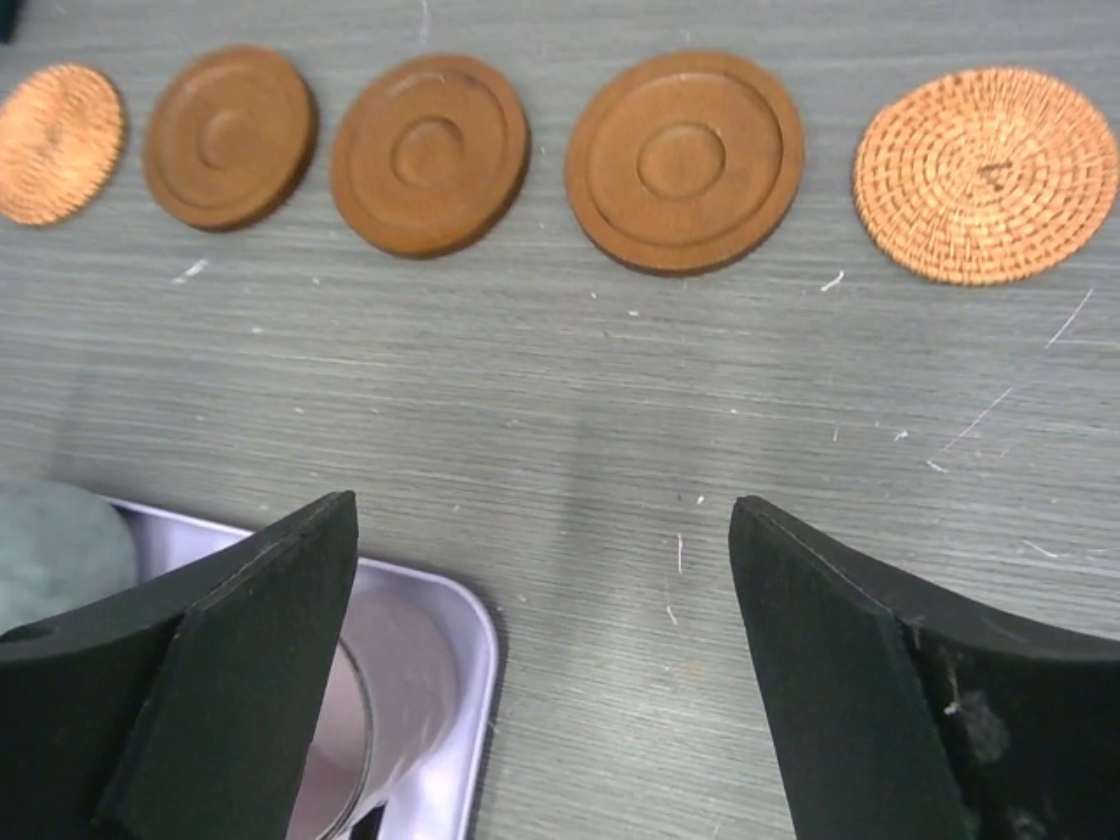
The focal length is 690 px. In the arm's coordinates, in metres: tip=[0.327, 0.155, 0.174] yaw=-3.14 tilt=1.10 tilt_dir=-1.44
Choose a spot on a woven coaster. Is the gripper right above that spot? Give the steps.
Woven coaster: pixel (986, 174)
Spot straight below the gripper: (637, 544)
Error right in the picture ≈ 0.153 m
Error up in the picture ≈ 0.152 m
Picture right, in the arm's axes = (cos(yaw), sin(yaw)) = (cos(-3.14), sin(-3.14)) = (-1.000, -0.002)
Picture up, in the arm's axes = (-sin(yaw), cos(yaw)) = (0.002, -1.000)
Move = error right × picture right + error up × picture up = 0.153 × (-1.000, -0.002) + 0.152 × (0.002, -1.000) = (-0.153, -0.152) m
Target = tip + move = (0.327, 0.155) + (-0.153, -0.152) = (0.174, 0.003) m
Length of the move = √((-0.153)² + (-0.152)²) = 0.216 m
Lined up (within 0.02 m)? 0.216 ≥ 0.02, so no
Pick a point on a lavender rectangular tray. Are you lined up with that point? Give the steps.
Lavender rectangular tray: pixel (429, 804)
Spot straight below the gripper: (637, 544)
Error right in the picture ≈ -0.096 m
Error up in the picture ≈ -0.113 m
Picture right, in the arm's axes = (cos(yaw), sin(yaw)) = (cos(-3.14), sin(-3.14)) = (-1.000, -0.002)
Picture up, in the arm's axes = (-sin(yaw), cos(yaw)) = (0.002, -1.000)
Move = error right × picture right + error up × picture up = -0.096 × (-1.000, -0.002) + (-0.113) × (0.002, -1.000) = (0.096, 0.113) m
Target = tip + move = (0.327, 0.155) + (0.096, 0.113) = (0.423, 0.268) m
Length of the move = √(0.096² + 0.113²) = 0.148 m
Lined up (within 0.02 m)? 0.148 ≥ 0.02, so no
